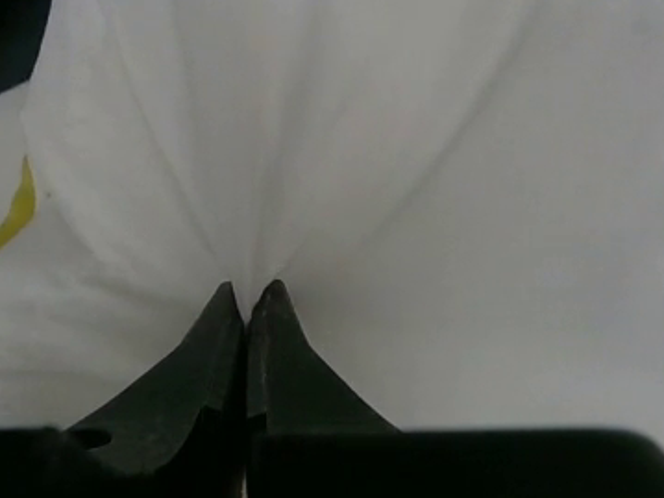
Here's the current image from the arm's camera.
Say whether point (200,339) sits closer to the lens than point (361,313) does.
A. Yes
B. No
A
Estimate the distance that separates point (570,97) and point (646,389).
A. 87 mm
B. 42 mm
A
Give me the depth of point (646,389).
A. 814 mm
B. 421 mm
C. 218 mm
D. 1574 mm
C
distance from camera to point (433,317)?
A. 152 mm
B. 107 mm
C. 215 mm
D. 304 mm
C
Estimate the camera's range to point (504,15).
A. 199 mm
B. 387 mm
A
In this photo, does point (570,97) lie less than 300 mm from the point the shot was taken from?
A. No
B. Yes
B
